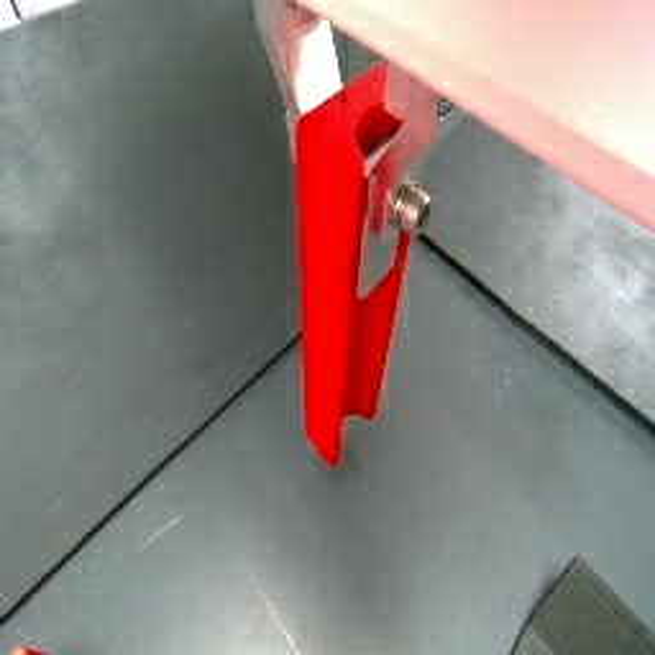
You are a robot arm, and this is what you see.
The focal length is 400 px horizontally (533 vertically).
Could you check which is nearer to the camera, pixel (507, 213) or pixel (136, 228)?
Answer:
That would be pixel (136, 228).
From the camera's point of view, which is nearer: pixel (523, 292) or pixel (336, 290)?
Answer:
Closer: pixel (336, 290)
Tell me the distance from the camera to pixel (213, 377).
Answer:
Roughly 28.2 centimeters.
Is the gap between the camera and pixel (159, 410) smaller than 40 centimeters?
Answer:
Yes
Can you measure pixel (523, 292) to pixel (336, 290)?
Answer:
Roughly 22.7 centimeters.
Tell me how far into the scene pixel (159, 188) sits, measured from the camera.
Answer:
Depth: 26.0 centimeters.
